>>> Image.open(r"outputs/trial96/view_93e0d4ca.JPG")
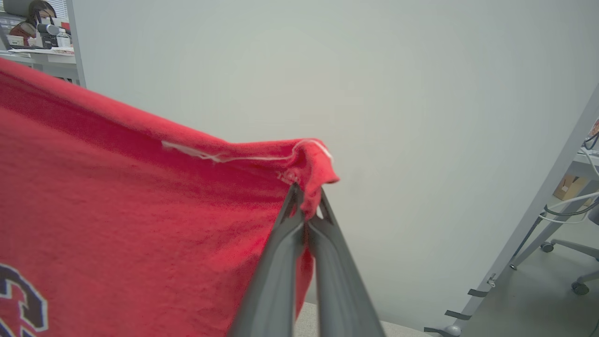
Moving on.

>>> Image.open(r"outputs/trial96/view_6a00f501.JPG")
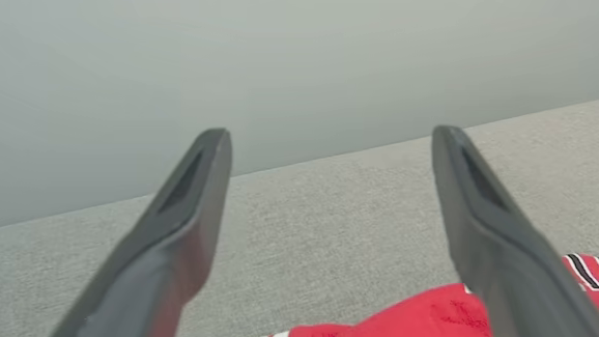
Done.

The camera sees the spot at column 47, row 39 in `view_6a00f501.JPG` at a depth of 43.7 cm.
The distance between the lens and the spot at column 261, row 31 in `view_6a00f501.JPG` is 50.0 cm.
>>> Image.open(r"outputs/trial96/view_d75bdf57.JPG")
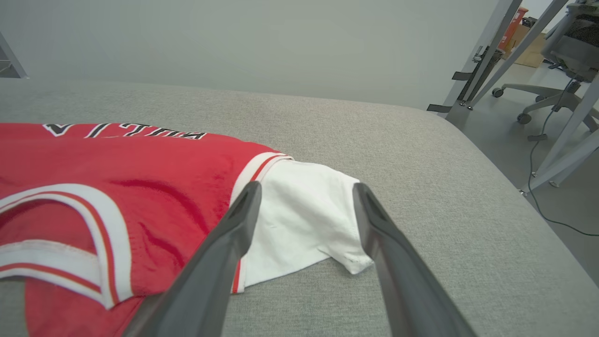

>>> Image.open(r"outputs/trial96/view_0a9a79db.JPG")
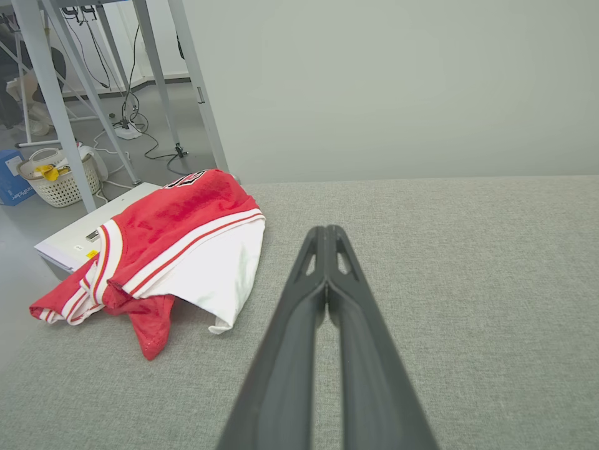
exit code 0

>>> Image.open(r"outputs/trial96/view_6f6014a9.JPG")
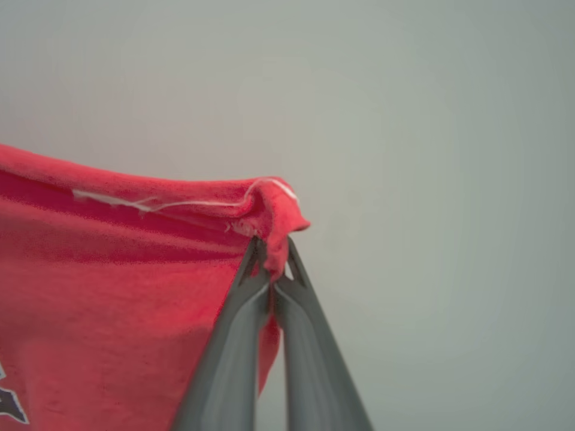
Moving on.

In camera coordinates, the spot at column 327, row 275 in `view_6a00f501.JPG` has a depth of 29.8 cm.
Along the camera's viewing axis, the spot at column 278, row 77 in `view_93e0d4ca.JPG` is 46.7 cm out.
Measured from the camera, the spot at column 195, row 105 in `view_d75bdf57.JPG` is 31.4 cm away.
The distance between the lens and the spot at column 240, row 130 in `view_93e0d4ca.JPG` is 53.2 cm.
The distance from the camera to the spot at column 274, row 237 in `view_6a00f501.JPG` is 31.8 cm.
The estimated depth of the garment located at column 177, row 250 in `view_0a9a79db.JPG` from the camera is 28.0 cm.
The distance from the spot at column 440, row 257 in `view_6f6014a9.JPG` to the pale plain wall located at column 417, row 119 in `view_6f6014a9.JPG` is 9.3 cm.
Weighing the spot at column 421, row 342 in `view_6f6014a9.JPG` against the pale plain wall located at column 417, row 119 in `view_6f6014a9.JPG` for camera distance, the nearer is the pale plain wall located at column 417, row 119 in `view_6f6014a9.JPG`.
